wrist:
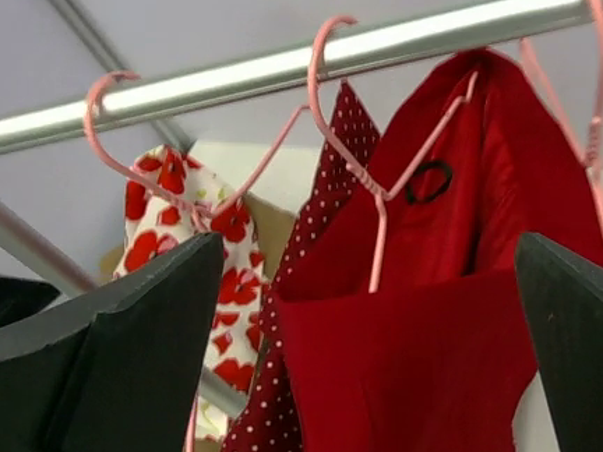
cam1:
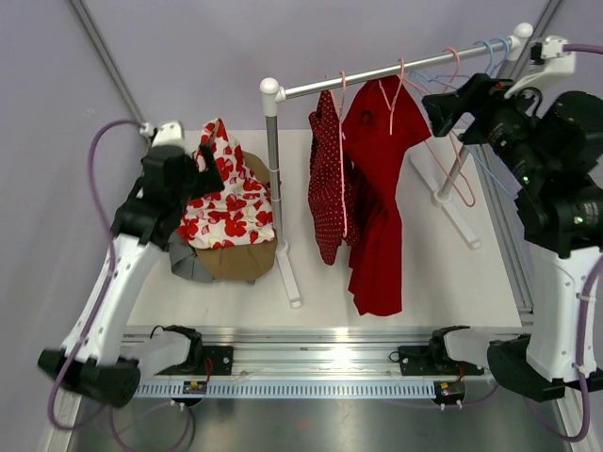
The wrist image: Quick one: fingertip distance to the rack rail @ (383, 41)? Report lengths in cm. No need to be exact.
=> 9 centimetres
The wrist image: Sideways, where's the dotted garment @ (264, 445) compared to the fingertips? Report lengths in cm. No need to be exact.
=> left 7 centimetres
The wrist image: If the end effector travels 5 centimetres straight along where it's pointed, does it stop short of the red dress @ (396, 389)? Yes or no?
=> no
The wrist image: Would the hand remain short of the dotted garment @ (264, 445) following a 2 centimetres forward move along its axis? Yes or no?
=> no
